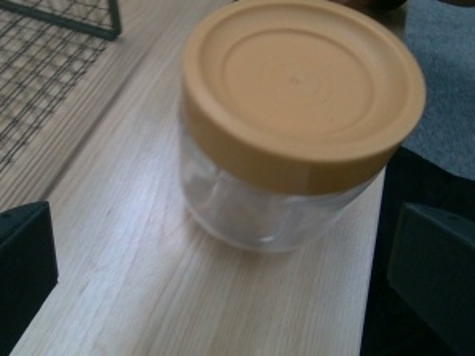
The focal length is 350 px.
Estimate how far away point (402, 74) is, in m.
0.11
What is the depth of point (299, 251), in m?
0.17
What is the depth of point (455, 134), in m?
1.09
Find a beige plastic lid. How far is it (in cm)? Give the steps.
Pixel: (303, 83)
Edge pixels: (184, 97), (424, 97)
Apparent size = 424 − 184 = 240 px
Actual size ≈ 7.5 cm
Depth = focal length × actual size / apparent size = 350 × 7.5 / 240 = 10.9 cm
